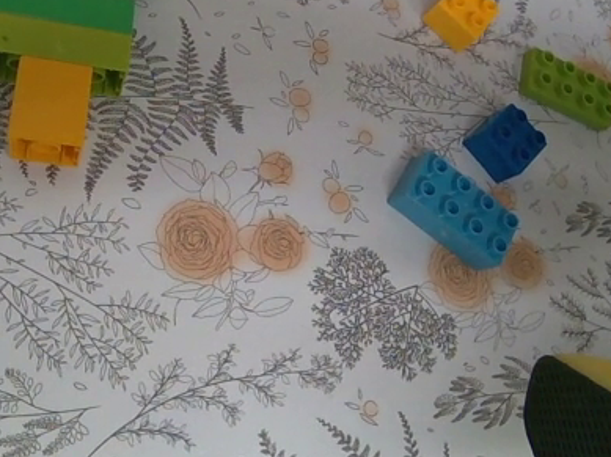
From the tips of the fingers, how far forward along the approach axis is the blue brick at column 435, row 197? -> 210 mm.
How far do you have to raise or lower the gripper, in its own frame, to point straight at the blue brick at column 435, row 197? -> Down: 83 mm.
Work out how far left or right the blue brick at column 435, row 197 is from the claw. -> Right: 112 mm.
